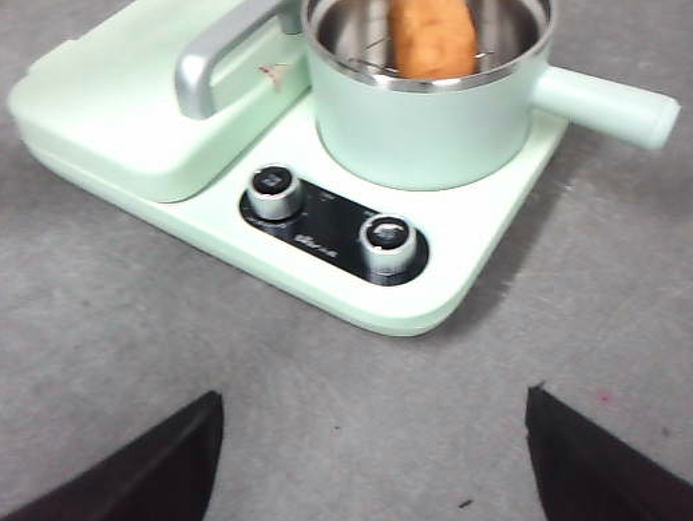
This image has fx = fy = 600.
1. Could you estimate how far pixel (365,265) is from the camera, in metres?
0.360 metres
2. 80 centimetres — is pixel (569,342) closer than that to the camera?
yes
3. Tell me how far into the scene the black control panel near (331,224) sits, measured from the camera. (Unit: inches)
15.1 inches
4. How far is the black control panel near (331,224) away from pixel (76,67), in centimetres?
22.9 centimetres
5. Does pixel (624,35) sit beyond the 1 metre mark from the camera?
no
